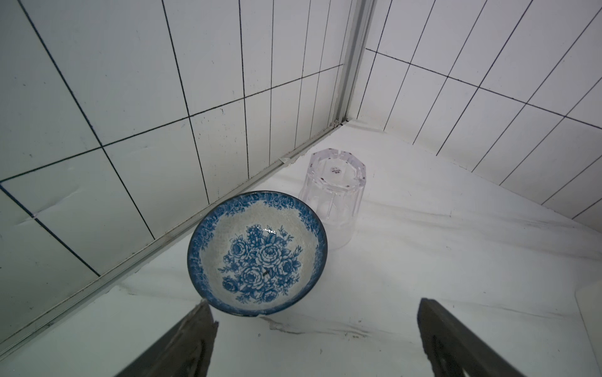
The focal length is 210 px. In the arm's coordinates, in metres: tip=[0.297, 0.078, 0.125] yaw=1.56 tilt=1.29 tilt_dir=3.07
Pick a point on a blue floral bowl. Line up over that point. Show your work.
Blue floral bowl: at (257, 255)
Spot straight below the gripper: (284, 362)
Gap right in the picture ≈ -0.038 m
Gap up in the picture ≈ 0.089 m
Picture right, in the arm's axes = (cos(yaw), sin(yaw)) = (cos(1.56), sin(1.56)) = (0.011, 1.000)
Picture up, in the arm's axes = (-sin(yaw), cos(yaw)) = (-1.000, 0.011)
Move = gap right · picture right + gap up · picture up = -0.038 · (0.011, 1.000) + 0.089 · (-1.000, 0.011) = (-0.089, -0.037) m
New position = tip + move = (0.297, 0.078) + (-0.089, -0.037) = (0.208, 0.041) m
Length of the move = √((-0.089)² + (-0.037)²) = 0.096 m
Lined up before moving (within 0.02 m)? 0.096 ≥ 0.02, so no
